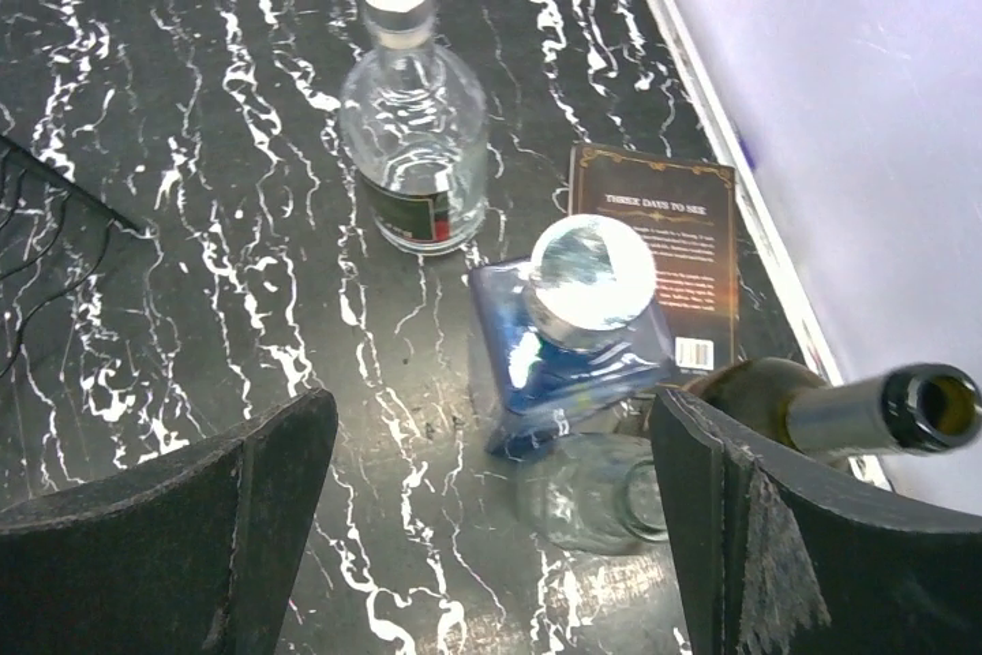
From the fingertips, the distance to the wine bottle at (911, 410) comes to 13 cm.
